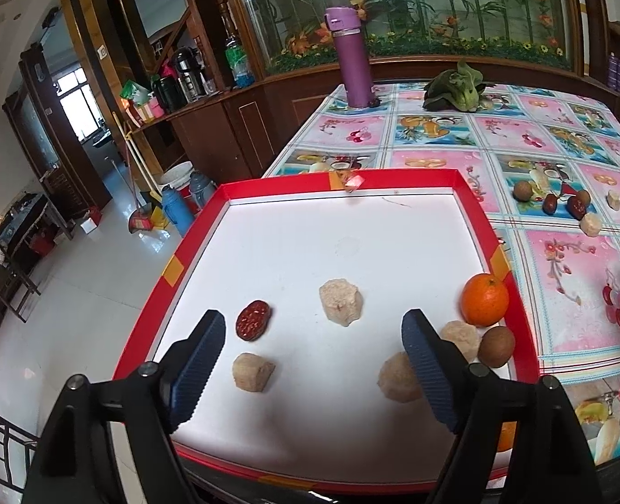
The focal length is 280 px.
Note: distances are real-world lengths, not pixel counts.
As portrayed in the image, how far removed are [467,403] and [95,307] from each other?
2.06 m

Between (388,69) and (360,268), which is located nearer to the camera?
(360,268)

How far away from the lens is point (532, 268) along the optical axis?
0.565 feet

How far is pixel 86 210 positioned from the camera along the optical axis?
2.62 meters

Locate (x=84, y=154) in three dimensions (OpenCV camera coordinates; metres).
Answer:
(-2.764, -1.151, 2.368)

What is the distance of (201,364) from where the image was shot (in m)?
0.09

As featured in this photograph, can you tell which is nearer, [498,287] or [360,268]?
[498,287]

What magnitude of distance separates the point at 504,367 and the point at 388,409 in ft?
0.25

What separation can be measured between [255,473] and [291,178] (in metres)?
0.26

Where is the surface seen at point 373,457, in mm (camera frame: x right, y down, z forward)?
(33, 110, 114)

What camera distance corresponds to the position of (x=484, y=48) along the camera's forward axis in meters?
0.85

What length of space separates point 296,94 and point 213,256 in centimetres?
131.1

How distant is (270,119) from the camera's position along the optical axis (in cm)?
142.2

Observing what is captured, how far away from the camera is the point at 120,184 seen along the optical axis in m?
2.99

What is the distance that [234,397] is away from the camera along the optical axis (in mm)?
154

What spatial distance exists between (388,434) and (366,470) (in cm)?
2.4

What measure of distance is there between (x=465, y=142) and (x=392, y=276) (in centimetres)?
26.7

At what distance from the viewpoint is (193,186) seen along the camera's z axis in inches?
59.36

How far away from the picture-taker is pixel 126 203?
252.2 centimetres

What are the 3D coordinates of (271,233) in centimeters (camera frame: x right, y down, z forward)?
(-3.7, -1.7, 26.3)

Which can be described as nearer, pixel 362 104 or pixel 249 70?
pixel 362 104

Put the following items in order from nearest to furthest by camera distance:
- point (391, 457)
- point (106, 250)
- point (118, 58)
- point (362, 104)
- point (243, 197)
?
point (391, 457) < point (243, 197) < point (362, 104) < point (118, 58) < point (106, 250)

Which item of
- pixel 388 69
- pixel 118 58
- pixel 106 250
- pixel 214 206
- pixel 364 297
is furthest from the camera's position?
pixel 106 250
